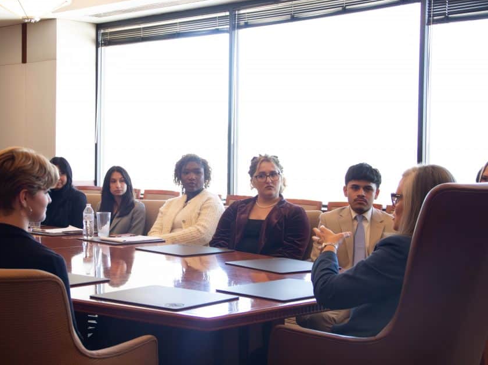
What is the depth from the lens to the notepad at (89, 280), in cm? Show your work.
Opposite edges: (69, 280), (109, 280)
Real span across the line of sight ≈ 15.9 cm
Apparent span = 109 - 69 = 40 px
Focal length ≈ 700 px
Distance from the camera = focal length * real span / apparent span = 700 * 15.9 / 40 = 278.2 cm
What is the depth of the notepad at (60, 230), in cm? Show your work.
Opposite edges: (32, 231), (83, 230)
Real span across the line of sight ≈ 34.4 cm
Apparent span = sqrt((83 - 32)^2 + (231 - 230)^2) = 51 px
Distance from the camera = focal length * real span / apparent span = 700 * 34.4 / 51 = 472.2 cm
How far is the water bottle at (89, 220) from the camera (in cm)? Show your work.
Opposite edges: (88, 203), (88, 238)
Real span across the line of sight ≈ 22.7 cm
Apparent span = 238 - 203 = 35 px
Distance from the camera = focal length * real span / apparent span = 700 * 22.7 / 35 = 454.0 cm
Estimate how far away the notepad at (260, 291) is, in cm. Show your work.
Opposite edges: (219, 292), (308, 280)
Real span across the line of sight ≈ 33.4 cm
Apparent span = sqrt((308 - 219)^2 + (292 - 280)^2) = 90 px
Distance from the camera = focal length * real span / apparent span = 700 * 33.4 / 90 = 259.8 cm
